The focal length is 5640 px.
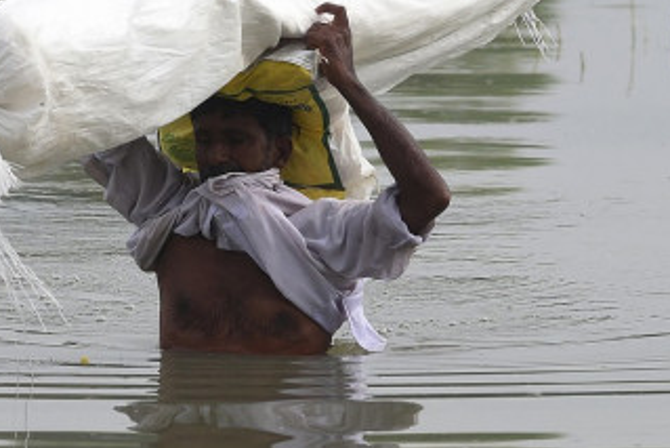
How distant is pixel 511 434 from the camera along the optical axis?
13.2 m

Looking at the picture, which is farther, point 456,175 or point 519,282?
point 456,175

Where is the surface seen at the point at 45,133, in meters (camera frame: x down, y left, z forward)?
(-0.21, 0.67, 13.04)

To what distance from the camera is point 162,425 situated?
13.5 meters

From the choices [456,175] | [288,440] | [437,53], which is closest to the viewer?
[288,440]

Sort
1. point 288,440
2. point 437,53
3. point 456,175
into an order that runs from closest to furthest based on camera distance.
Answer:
point 288,440, point 437,53, point 456,175

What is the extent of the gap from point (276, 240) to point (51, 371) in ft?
2.71

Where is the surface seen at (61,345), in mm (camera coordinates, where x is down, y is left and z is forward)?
(337, 756, 15604)

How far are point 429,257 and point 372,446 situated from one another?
552 cm

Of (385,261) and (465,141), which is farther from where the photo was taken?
(465,141)

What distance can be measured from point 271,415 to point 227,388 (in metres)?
0.60

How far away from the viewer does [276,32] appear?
14.0 meters

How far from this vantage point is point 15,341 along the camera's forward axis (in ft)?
51.5

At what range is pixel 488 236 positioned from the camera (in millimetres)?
19152

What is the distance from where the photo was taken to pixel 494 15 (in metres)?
15.8

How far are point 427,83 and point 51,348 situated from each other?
10.9 metres

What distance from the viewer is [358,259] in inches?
560

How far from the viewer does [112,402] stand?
1407 centimetres

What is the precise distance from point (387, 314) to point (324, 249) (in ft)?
7.46

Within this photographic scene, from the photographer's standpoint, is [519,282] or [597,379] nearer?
[597,379]

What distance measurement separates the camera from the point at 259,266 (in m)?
14.6

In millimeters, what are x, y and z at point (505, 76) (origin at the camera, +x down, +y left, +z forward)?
(-695, -804, 26667)

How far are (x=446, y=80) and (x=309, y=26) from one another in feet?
40.3
